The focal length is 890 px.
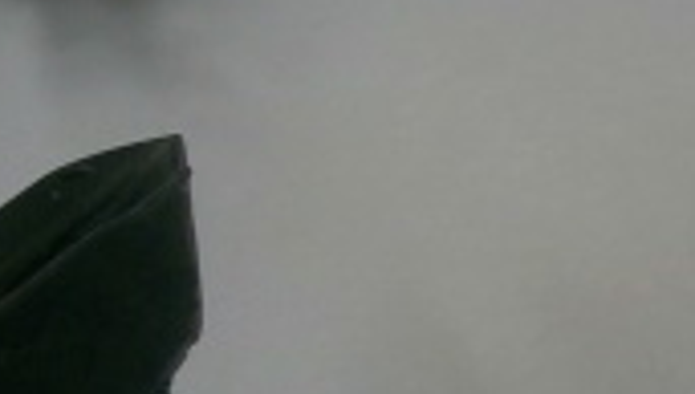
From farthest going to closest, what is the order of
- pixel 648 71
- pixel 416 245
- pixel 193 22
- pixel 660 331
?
pixel 193 22, pixel 648 71, pixel 416 245, pixel 660 331

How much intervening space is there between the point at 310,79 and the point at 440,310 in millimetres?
111

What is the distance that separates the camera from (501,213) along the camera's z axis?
0.795 ft

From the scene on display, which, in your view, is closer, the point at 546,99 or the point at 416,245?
the point at 416,245

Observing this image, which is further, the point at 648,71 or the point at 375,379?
the point at 648,71

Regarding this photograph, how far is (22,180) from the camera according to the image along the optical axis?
0.298 meters

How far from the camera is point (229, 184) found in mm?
276

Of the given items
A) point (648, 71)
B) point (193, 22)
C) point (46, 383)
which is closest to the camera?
point (46, 383)

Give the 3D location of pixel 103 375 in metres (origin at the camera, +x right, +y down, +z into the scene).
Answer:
(-0.019, 0.014, 0.079)

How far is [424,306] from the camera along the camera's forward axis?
22.6 cm

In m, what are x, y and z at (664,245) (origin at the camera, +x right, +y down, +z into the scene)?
(0.082, 0.013, 0.221)

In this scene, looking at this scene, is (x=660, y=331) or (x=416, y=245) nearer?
(x=660, y=331)

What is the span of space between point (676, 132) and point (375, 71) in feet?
0.341

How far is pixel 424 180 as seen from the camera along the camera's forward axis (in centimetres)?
25.8

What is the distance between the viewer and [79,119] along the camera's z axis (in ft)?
1.034

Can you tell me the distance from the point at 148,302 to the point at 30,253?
0.049ft

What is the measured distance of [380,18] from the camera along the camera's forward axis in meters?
0.323

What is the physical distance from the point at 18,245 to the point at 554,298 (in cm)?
16.5

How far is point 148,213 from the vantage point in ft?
0.268

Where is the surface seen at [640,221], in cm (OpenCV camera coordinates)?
(7.8, 0.7, 22.8)

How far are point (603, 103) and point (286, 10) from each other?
5.19 inches

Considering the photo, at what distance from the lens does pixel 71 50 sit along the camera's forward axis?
34.7 centimetres
